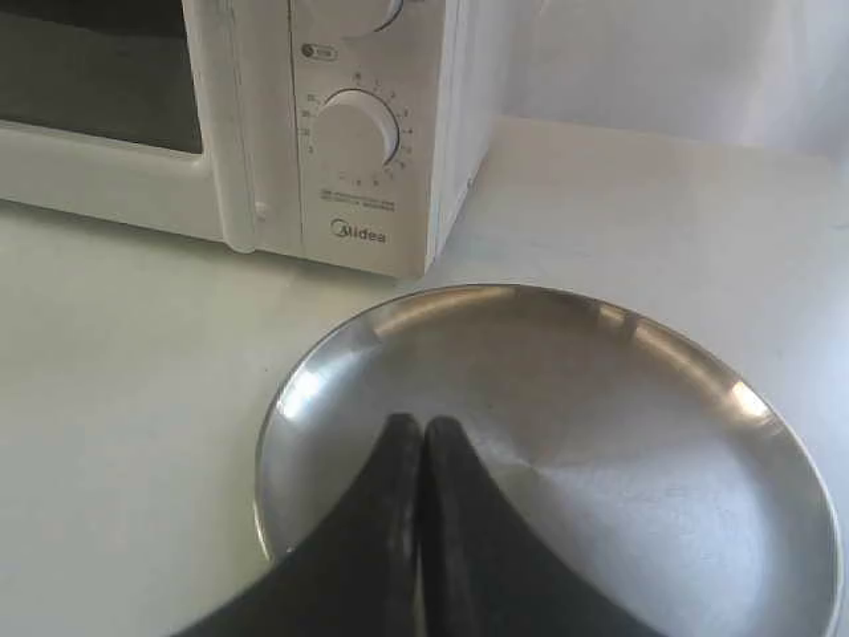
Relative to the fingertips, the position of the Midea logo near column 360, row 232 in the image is higher.
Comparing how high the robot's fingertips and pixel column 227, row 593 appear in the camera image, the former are higher.
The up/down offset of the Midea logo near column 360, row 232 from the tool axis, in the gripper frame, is 39mm down.
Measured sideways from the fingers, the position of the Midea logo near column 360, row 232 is 36mm to the left.
